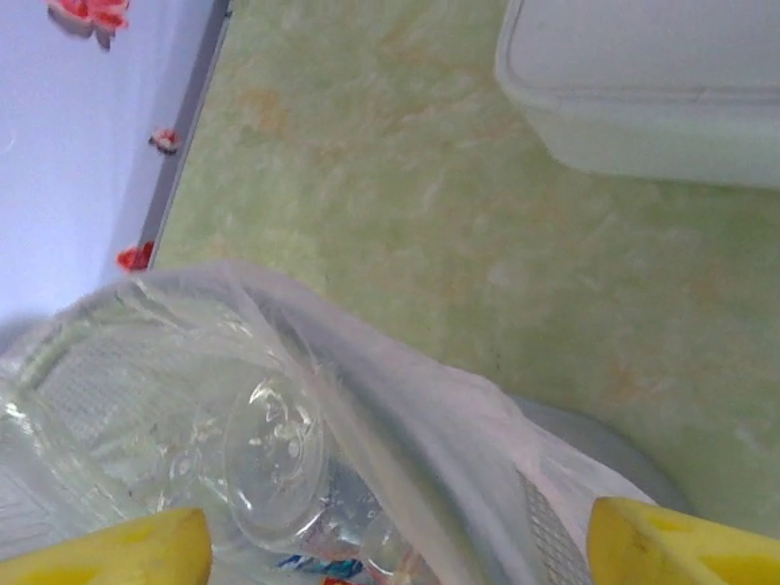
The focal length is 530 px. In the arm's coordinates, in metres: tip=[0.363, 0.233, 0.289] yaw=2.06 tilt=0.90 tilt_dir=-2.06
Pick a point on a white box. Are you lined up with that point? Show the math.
White box: pixel (694, 90)
Spot straight below the gripper: (665, 483)
Gap right in the picture: about 0.055 m
Gap up in the picture: about 0.180 m
Picture right, in the arm's axes = (cos(yaw), sin(yaw)) = (cos(2.06), sin(2.06)) = (-0.470, 0.883)
Picture up, in the arm's axes = (-sin(yaw), cos(yaw)) = (-0.883, -0.470)
Move = gap right * picture right + gap up * picture up = 0.055 * (-0.470, 0.883) + 0.180 * (-0.883, -0.470) = (-0.185, -0.036) m
New position = tip + move = (0.363, 0.233) + (-0.185, -0.036) = (0.178, 0.197) m
Length of the move = sqrt((-0.185)^2 + (-0.036)^2) = 0.188 m
Lined up (within 0.02 m)? 0.188 >= 0.02, so no
